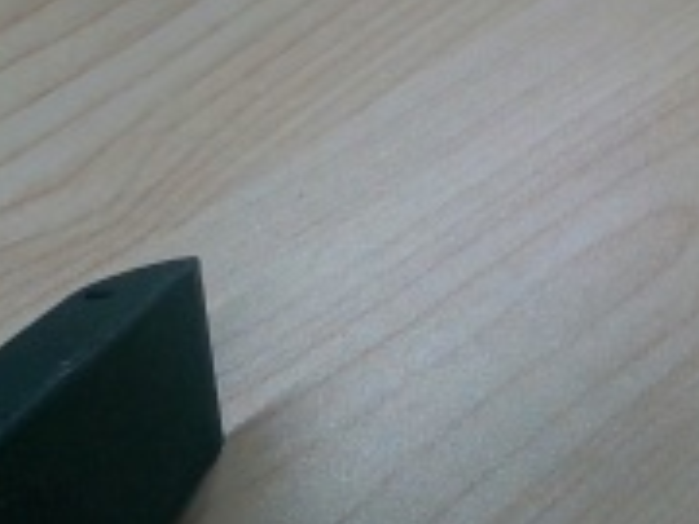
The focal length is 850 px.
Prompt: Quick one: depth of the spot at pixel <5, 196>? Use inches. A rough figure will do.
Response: It's roughly 6 in from the lens.

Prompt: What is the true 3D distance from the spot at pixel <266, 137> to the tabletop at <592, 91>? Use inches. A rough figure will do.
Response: approx 2 in

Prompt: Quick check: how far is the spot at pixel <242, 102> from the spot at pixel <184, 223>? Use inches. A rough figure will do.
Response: 1 in or so.

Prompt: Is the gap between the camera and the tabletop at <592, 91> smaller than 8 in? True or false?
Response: True

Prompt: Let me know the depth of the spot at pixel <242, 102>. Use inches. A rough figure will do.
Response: 6 in or so.

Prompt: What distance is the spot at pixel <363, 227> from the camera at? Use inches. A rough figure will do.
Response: It's about 5 in away.

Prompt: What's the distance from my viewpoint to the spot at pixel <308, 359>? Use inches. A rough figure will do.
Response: 5 in, roughly.

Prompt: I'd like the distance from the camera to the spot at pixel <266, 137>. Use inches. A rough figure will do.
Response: It's roughly 5 in from the lens.

